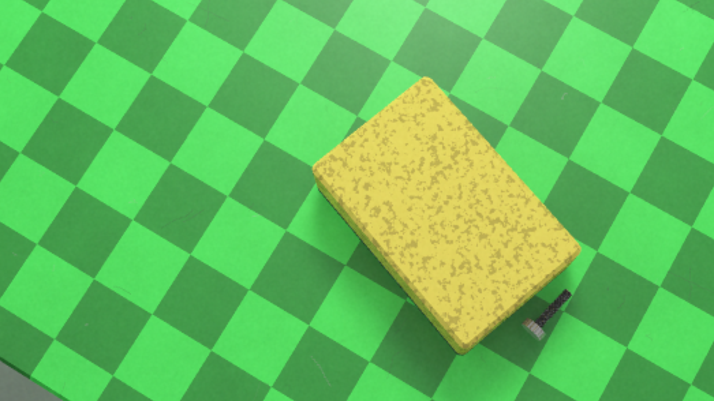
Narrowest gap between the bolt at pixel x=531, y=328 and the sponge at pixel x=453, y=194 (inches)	0.2
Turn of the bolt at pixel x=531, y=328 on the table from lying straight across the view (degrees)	45
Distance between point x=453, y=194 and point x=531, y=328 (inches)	3.0
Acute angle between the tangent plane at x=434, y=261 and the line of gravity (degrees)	90
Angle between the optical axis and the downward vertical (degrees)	13
